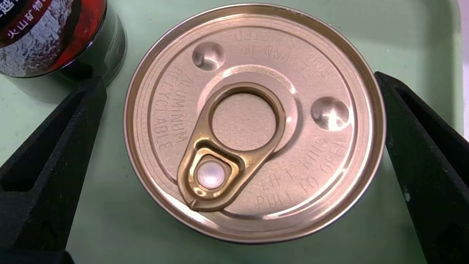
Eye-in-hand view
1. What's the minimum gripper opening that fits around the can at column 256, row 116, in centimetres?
6.2
